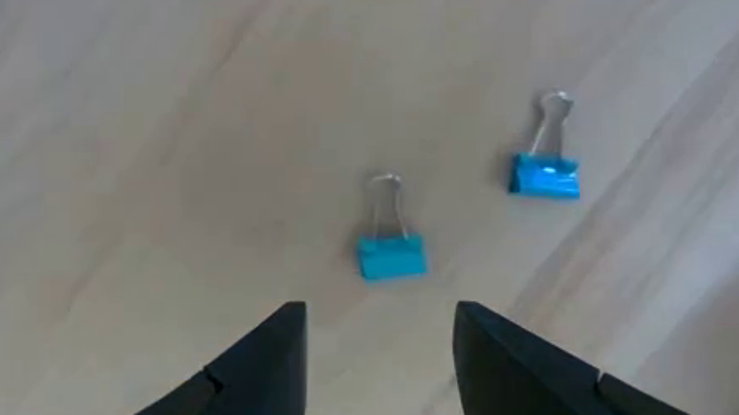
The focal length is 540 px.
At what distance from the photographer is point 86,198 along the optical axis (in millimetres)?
115

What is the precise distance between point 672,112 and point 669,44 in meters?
0.02

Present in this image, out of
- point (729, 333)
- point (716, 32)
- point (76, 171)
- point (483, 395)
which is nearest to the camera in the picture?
point (483, 395)

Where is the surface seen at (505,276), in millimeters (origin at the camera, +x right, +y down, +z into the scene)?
(34, 18, 142)

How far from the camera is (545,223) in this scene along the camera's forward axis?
0.460 ft

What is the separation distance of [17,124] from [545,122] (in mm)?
118

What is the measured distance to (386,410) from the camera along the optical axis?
0.15 metres

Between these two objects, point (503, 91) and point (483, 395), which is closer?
point (483, 395)

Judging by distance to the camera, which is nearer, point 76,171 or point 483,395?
point 483,395

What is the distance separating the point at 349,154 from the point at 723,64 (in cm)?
9.1

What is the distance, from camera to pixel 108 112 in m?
0.11

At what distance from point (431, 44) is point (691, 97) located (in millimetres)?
66

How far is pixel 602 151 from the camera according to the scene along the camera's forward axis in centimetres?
13.8

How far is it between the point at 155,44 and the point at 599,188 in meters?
0.11

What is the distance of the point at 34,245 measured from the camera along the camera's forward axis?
116 mm

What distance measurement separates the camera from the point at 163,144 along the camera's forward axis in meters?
0.12

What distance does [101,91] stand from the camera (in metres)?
0.11

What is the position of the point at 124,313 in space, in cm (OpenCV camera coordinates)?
(-5.9, 2.6, 12.4)

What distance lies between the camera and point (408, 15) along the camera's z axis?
12.0cm

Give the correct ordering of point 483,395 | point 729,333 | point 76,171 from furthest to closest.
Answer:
1. point 729,333
2. point 76,171
3. point 483,395

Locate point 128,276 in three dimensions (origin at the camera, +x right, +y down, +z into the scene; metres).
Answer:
(-0.057, 0.016, 0.122)

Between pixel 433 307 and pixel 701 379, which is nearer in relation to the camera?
pixel 433 307

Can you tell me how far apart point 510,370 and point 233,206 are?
7.3 centimetres
